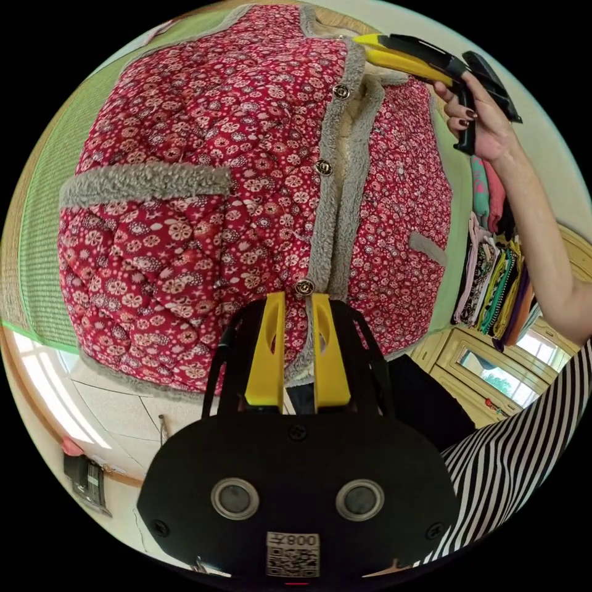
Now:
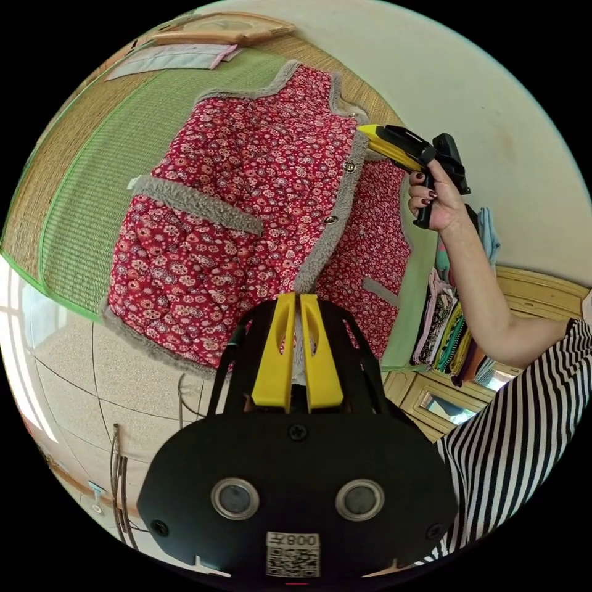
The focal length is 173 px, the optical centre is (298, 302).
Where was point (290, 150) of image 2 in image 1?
[254, 71]
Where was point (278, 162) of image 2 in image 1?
[238, 87]
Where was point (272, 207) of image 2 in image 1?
[240, 144]
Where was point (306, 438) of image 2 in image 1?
on the gripper
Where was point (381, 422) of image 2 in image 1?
on the gripper
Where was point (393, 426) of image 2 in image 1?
on the gripper
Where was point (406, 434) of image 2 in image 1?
on the gripper
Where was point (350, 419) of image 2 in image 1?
on the gripper
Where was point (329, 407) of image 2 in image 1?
on the gripper
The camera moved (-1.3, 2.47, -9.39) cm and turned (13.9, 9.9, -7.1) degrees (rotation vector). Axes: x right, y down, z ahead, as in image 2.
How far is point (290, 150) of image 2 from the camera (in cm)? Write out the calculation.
Match in image 1: (254, 71)
Lens distortion: too large to triangulate
Estimated depth ~ 20.1 cm
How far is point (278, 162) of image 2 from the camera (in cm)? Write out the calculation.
Match in image 1: (238, 87)
Lens distortion: too large to triangulate
Estimated depth ~ 20.1 cm
